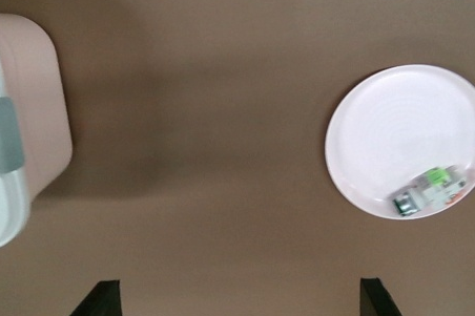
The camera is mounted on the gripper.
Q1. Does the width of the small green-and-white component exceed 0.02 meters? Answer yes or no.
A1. Yes

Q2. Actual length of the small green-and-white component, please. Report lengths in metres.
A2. 0.086 meters

